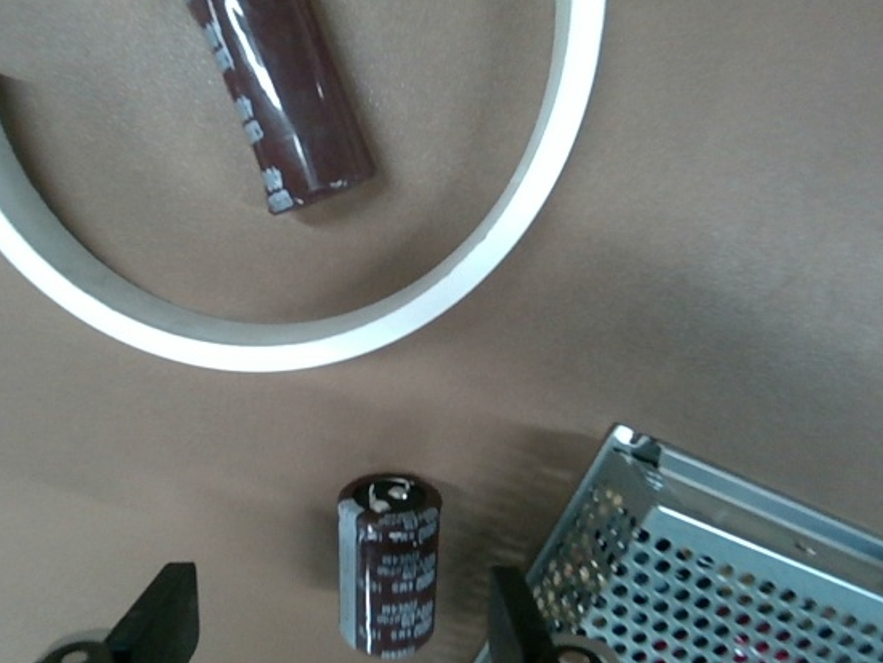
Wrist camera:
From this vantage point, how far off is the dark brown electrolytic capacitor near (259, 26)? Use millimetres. It's about 136 millimetres away.
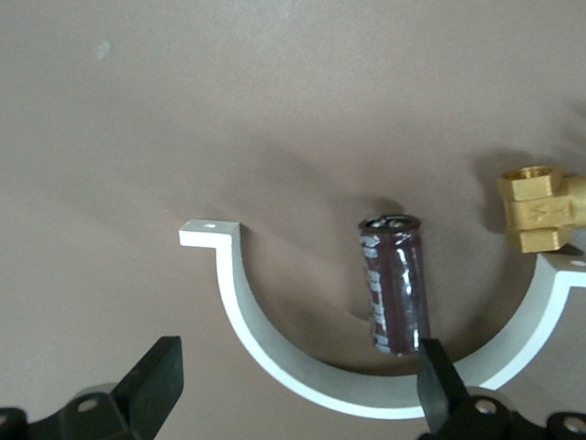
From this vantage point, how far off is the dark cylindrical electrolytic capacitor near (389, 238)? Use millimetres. It's about 182 millimetres away.
